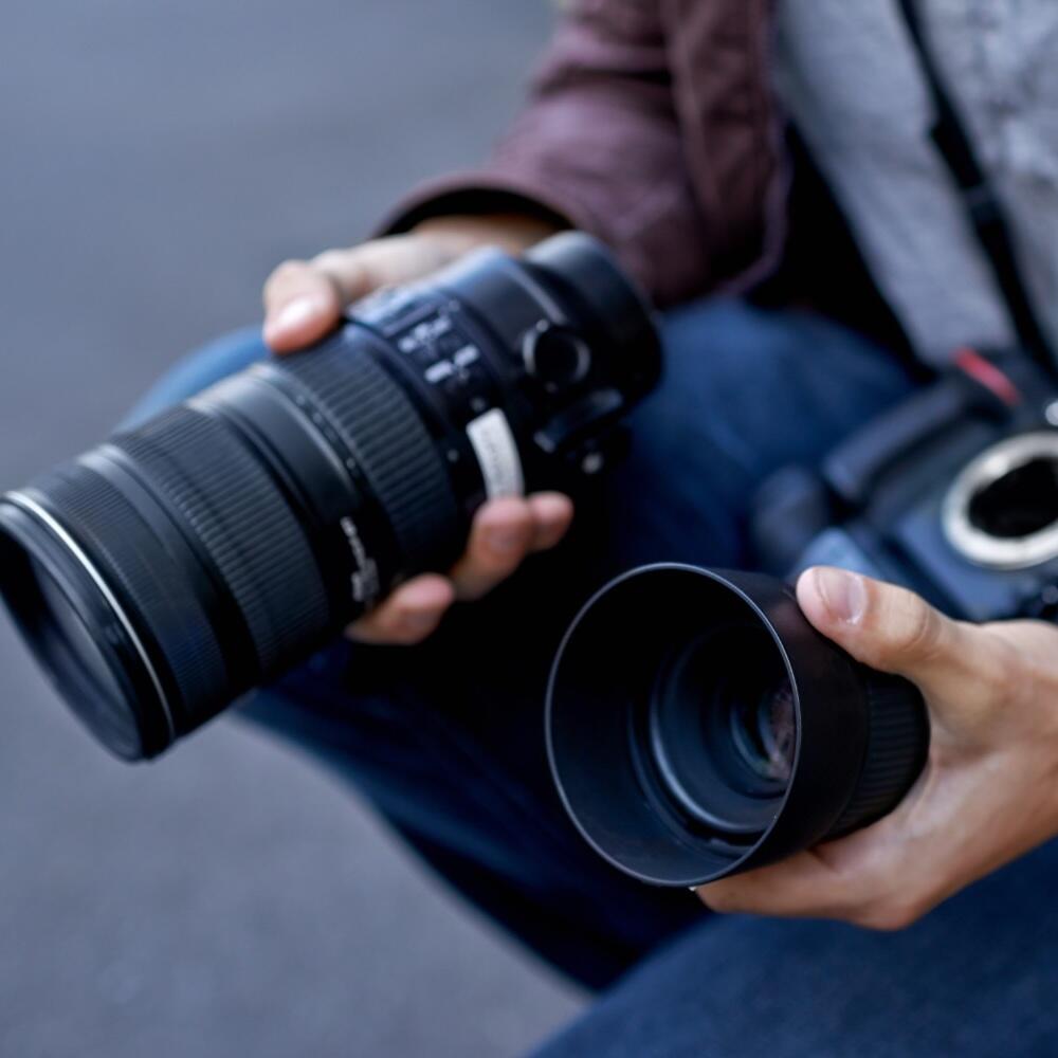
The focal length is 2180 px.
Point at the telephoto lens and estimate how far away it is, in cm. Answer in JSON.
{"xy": [718, 726], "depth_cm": 61.4}
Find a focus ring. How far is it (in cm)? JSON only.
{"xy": [236, 527], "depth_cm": 65.0}
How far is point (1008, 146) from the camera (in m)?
0.736
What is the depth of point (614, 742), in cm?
60.1
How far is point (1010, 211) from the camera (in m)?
0.757
